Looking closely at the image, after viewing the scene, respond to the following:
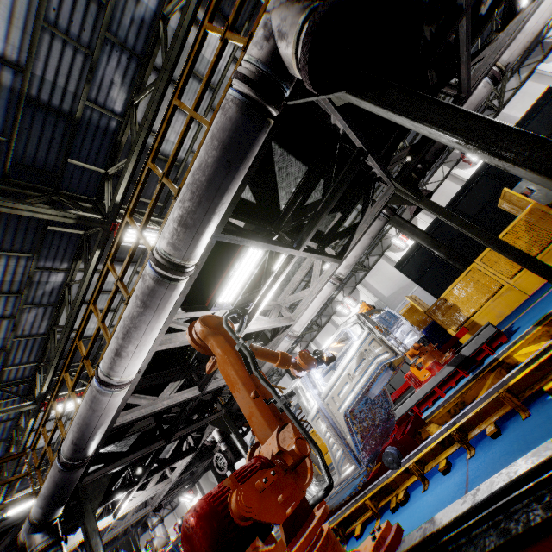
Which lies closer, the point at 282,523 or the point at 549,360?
the point at 282,523

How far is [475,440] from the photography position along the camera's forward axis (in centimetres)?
297

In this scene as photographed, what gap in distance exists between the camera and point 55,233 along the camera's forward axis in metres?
7.65

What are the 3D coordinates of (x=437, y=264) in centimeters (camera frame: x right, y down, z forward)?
(833, -60, 1421)

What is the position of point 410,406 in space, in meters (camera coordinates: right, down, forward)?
(2.96, 2.89, 6.09)

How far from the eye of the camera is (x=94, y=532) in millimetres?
5004

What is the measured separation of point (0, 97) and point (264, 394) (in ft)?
25.2

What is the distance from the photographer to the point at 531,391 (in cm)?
264

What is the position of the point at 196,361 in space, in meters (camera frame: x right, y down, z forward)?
(-0.71, 0.77, 2.46)

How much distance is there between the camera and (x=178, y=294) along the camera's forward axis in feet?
11.3

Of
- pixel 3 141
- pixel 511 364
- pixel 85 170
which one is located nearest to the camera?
pixel 511 364

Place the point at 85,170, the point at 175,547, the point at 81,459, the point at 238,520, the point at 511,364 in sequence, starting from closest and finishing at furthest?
the point at 238,520, the point at 511,364, the point at 81,459, the point at 85,170, the point at 175,547

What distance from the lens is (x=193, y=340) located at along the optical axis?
2.33m

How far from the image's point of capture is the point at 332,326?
2775 cm

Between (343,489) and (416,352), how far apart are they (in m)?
3.49

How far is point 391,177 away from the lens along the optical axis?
5391mm

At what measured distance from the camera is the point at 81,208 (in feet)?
23.2

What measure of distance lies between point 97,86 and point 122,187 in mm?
2187

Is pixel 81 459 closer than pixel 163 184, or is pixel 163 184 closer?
pixel 163 184

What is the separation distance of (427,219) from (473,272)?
17.2 m

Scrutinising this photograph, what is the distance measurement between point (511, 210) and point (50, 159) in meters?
13.1

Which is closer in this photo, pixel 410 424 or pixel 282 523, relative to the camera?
pixel 282 523

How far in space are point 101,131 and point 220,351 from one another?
7331 millimetres
